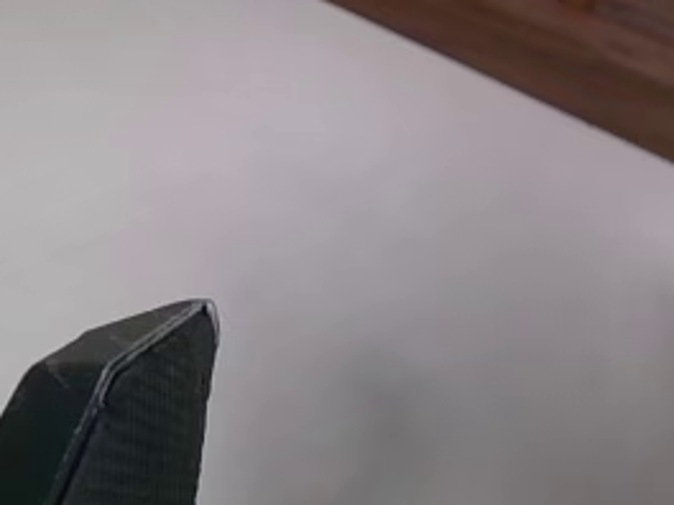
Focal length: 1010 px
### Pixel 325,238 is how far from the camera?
174 millimeters

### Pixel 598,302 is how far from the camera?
171 millimeters

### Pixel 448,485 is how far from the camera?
147 millimeters

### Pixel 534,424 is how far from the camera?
154 millimeters

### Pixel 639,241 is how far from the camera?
181 millimeters

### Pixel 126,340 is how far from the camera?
86 millimeters

